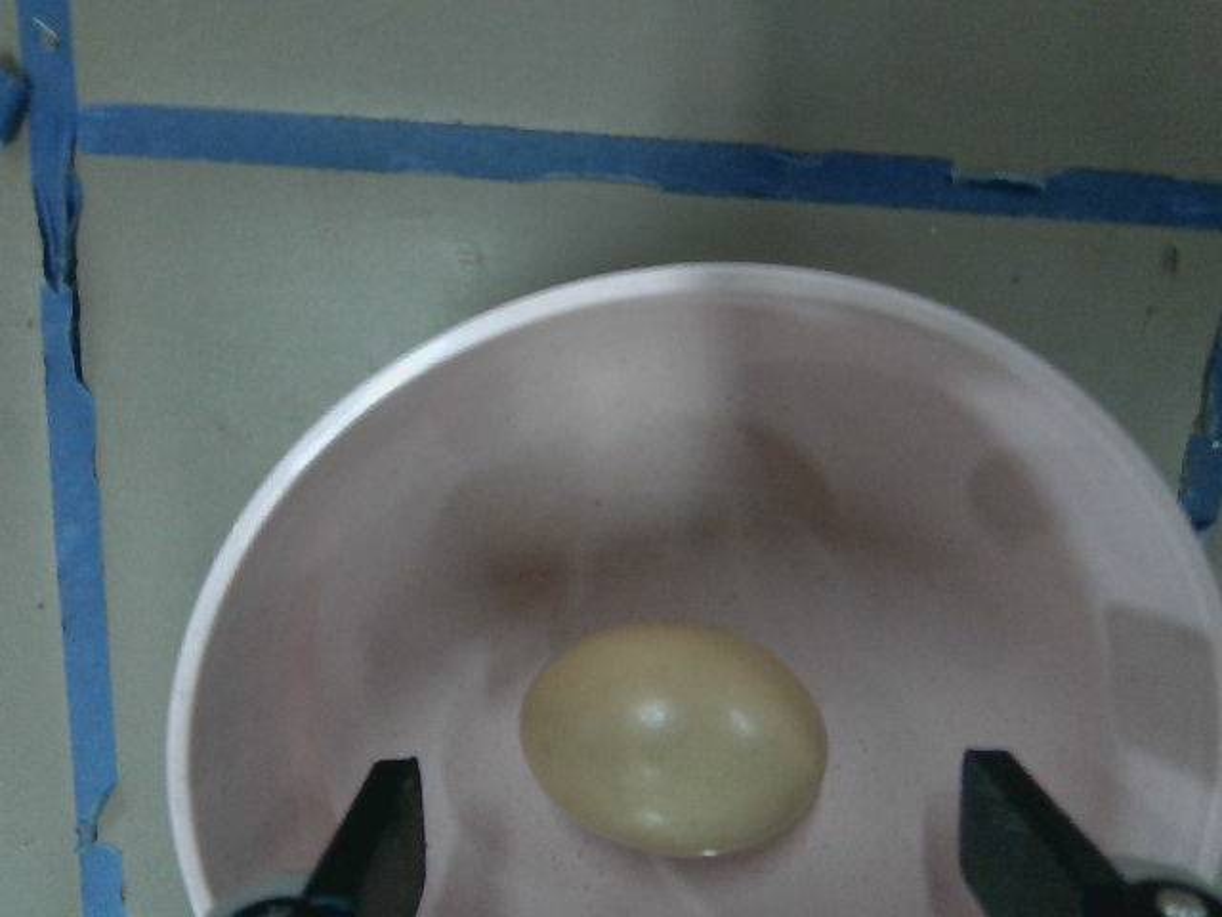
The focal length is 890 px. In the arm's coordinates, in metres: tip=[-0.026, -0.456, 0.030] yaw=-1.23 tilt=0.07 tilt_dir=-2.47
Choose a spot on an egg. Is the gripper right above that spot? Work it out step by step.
Egg: at (673, 736)
Going straight down, the gripper lands at: (684, 779)
Offset right in the picture: about -0.002 m
Offset up in the picture: about 0.011 m
Picture right, in the arm's axes = (cos(yaw), sin(yaw)) = (cos(-1.23), sin(-1.23)) = (0.334, -0.942)
Picture up, in the arm's axes = (-sin(yaw), cos(yaw)) = (0.942, 0.334)
Move = offset right * picture right + offset up * picture up = -0.002 * (0.334, -0.942) + 0.011 * (0.942, 0.334) = (0.010, 0.006) m
Target = tip + move = (-0.026, -0.456) + (0.010, 0.006) = (-0.016, -0.450) m
Distance to move = sqrt(0.010^2 + 0.006^2) = 0.012 m
Lined up (within 0.02 m)? 0.012 < 0.02, so yes
